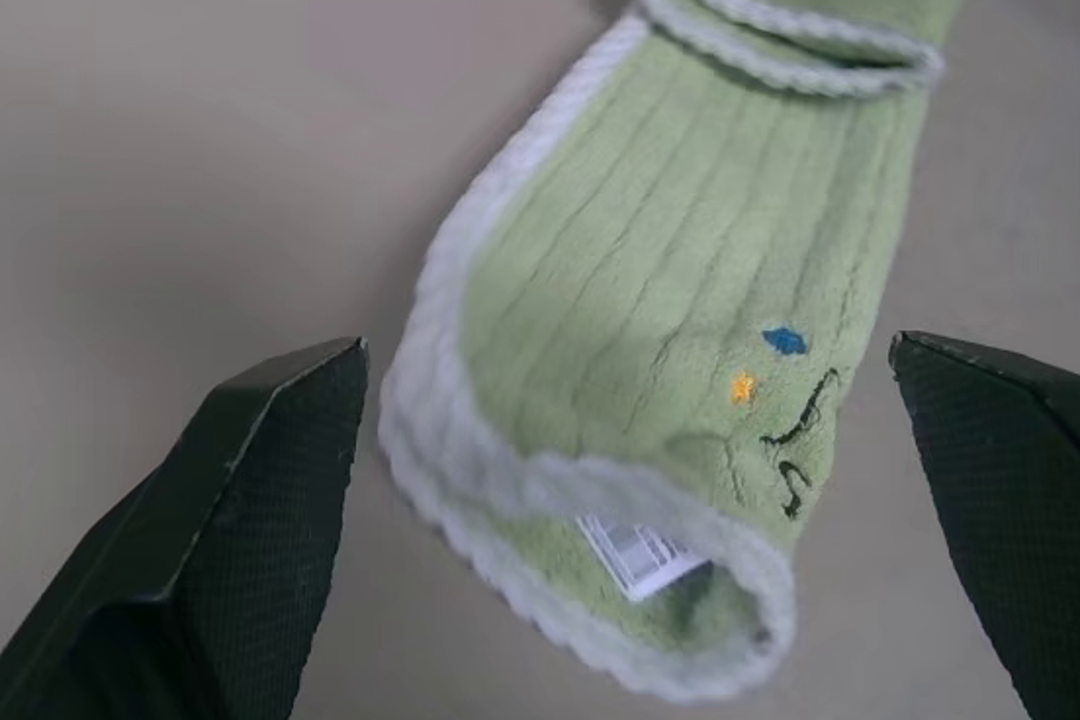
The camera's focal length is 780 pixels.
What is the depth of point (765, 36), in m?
0.249
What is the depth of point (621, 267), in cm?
19.2
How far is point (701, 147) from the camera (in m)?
0.224
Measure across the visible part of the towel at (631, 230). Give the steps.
Actual size ≈ 11.3 cm
Endpoints: (472, 187), (879, 297)
Size in pixels = √((879 − 472)² + (297 − 187)²) = 422 px
